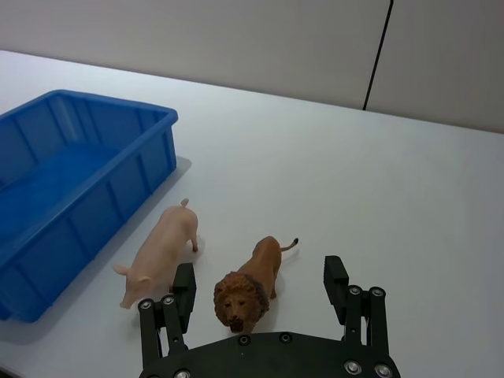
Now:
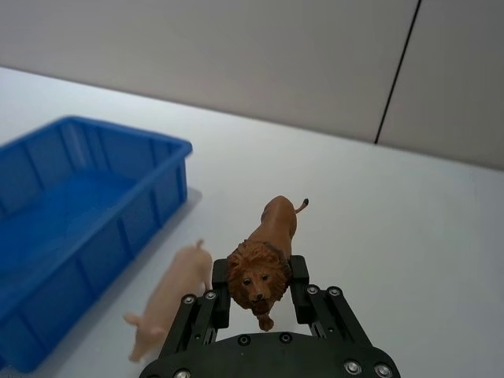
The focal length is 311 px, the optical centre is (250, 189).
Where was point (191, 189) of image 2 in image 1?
[181, 157]
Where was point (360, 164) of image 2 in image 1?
[347, 129]
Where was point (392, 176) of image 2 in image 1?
[378, 139]
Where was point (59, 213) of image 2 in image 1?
[53, 184]
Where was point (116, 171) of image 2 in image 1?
[107, 143]
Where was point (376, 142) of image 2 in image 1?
[364, 109]
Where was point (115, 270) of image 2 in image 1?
[108, 232]
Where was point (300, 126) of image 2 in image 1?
[289, 95]
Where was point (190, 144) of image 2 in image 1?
[175, 111]
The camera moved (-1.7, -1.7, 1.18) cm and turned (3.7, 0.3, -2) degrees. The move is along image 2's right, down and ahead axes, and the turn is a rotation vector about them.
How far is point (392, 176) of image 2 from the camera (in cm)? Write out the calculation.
Same point in image 1: (378, 139)
Lens distortion: small
Without the rotation = (378, 139) rotated by (-3.7, -0.3, 2) degrees = (376, 164)
Parallax in x = 376 − 392 = -16 px
Pixels from centre = 376 − 250 = 126 px
Depth = (focal length × move right − pixels from centre × move ahead) / parallax = (311 × (-1.7) − 126 × 1.18) / (-16) = (-528.7 − 148.68) / (-16) = -677.38 / (-16) = 42.3 cm
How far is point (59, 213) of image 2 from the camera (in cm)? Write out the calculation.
Same point in image 1: (53, 184)
Lens distortion: small
Without the rotation = (53, 184) rotated by (-3.7, -0.3, 2) degrees = (51, 197)
Parallax in y = 197 − 213 = -16 px
Pixels from centre = 197 − 189 = 8 px
Depth = (focal length × move down − pixels from centre × move ahead) / parallax = (311 × (-1.7) − 8 × 1.18) / (-16) = (-528.7 − 9.44) / (-16) = -538.14 / (-16) = 33.6 cm
